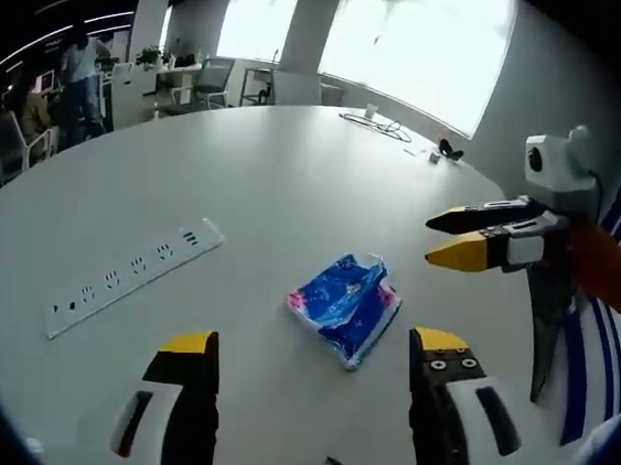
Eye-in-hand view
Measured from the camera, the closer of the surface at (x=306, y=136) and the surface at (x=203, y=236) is the surface at (x=203, y=236).
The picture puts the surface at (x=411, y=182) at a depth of 64 centimeters.
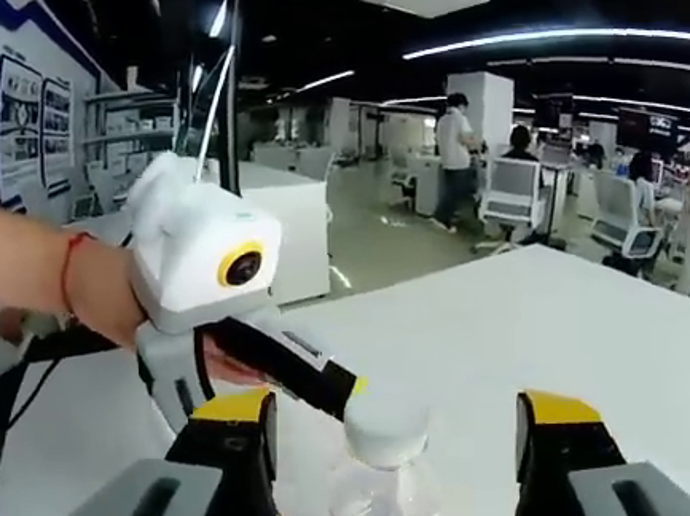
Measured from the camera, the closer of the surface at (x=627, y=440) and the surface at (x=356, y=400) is the surface at (x=356, y=400).
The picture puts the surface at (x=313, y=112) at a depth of 494 centimeters.
